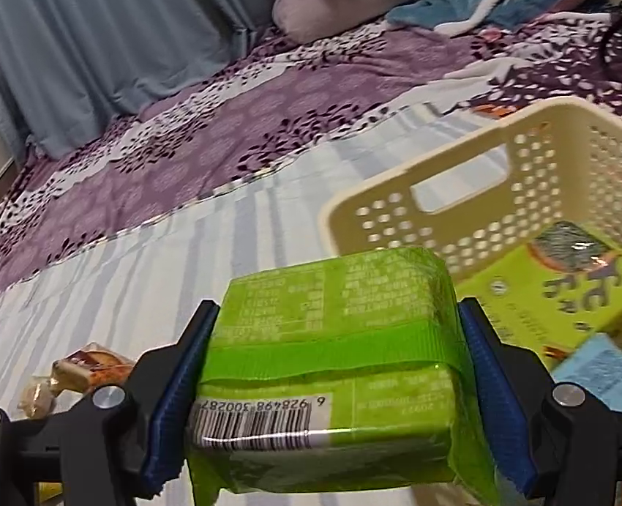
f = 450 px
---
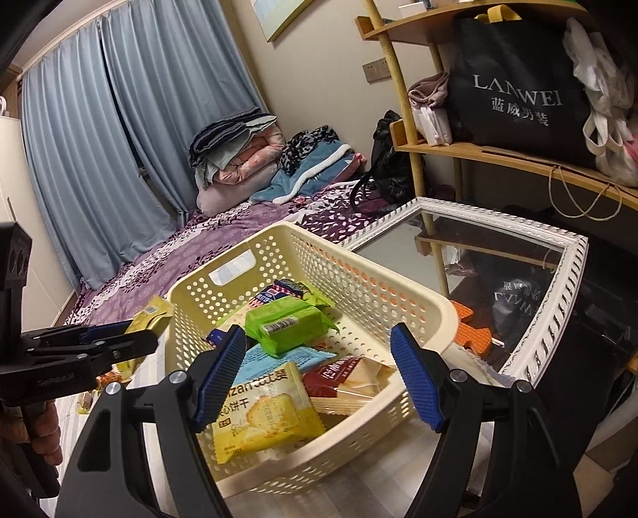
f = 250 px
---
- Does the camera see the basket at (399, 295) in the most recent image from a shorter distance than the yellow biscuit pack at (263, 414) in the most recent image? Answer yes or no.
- No.
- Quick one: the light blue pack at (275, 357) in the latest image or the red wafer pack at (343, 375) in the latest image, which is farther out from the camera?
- The light blue pack.
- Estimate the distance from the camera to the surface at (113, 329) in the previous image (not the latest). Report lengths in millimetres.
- 462 mm.
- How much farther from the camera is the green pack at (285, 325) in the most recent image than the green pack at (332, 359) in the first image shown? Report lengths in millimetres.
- 104 mm.
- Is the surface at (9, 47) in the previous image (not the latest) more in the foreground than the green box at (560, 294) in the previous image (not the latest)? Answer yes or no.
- No.
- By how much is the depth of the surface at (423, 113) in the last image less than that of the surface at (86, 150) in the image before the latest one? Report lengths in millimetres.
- 969 mm.
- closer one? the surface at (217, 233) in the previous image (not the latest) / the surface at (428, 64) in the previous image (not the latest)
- The surface at (217, 233) in the previous image (not the latest).
